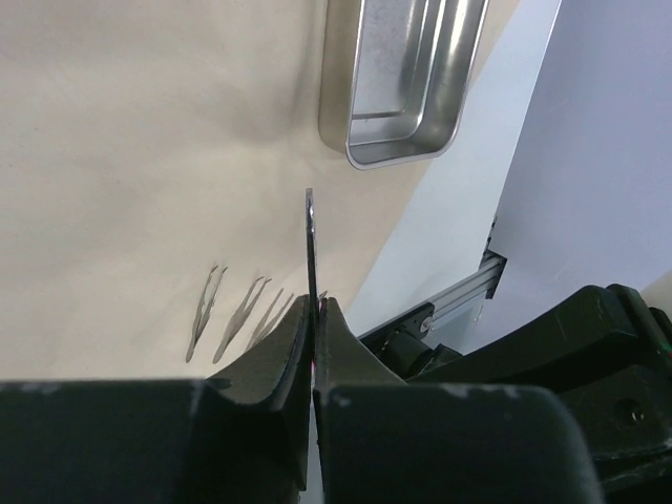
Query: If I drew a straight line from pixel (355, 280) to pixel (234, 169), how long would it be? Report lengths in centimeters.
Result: 22.2 centimeters
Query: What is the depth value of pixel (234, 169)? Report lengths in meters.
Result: 0.320 meters
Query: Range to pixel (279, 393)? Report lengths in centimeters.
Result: 6.7 centimeters
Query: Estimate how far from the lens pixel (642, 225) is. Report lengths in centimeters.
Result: 59.5 centimeters
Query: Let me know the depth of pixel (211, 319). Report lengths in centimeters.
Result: 37.1 centimeters
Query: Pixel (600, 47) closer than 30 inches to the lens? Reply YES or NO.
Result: YES
